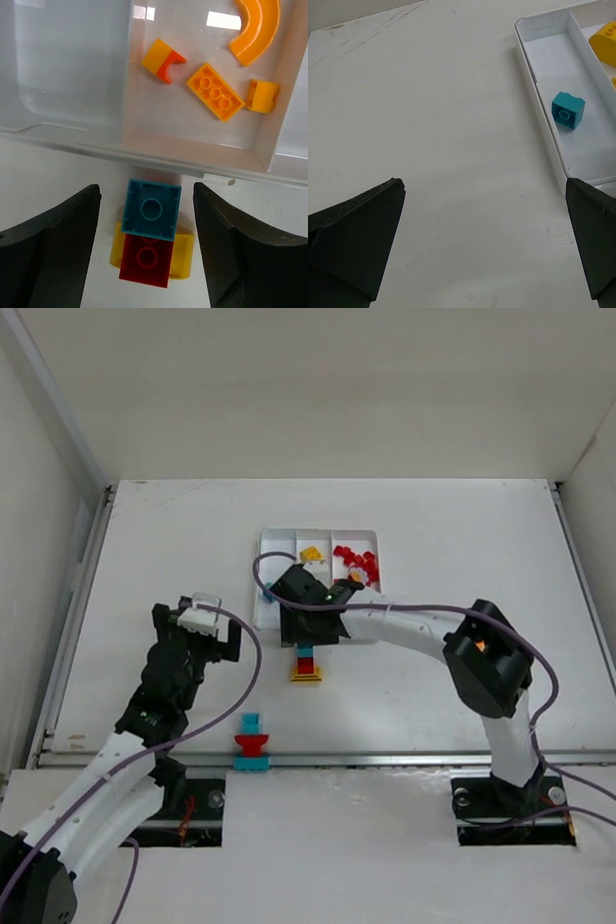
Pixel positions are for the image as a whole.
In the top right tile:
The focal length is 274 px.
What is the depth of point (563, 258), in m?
0.256
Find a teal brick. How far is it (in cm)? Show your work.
Location: (568, 110)
Endpoints: (551, 105), (582, 116)
Size in pixels = sqrt((582 - 551)^2 + (116 - 105)^2) = 33 px
Physical size ≈ 3.6 cm
Distance from the camera = focal length * physical size / size in pixels = 274 * 3.6 / 33 = 29.9 cm
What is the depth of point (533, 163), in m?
0.310
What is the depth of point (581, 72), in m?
0.360
